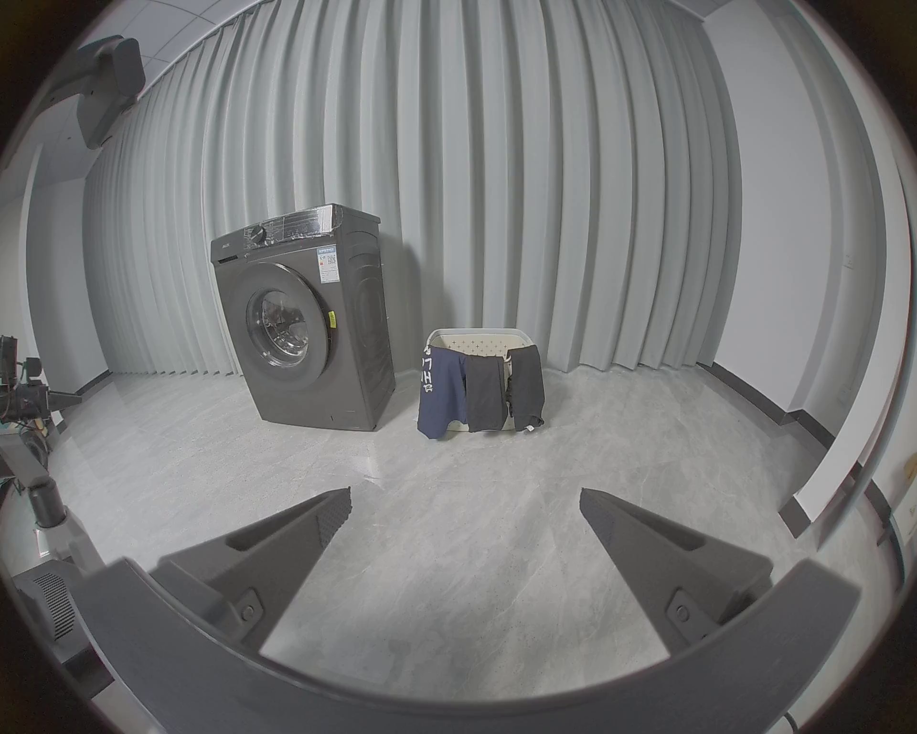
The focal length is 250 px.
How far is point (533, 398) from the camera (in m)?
0.851
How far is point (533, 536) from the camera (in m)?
0.578
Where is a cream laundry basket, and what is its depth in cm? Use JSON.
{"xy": [485, 342], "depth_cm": 106.8}
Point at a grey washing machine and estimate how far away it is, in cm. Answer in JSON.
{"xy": [301, 276], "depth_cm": 69.7}
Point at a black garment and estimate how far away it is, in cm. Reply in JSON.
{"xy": [485, 396], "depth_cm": 82.1}
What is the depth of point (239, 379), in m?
1.405
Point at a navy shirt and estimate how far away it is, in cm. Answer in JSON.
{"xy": [444, 365], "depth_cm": 81.1}
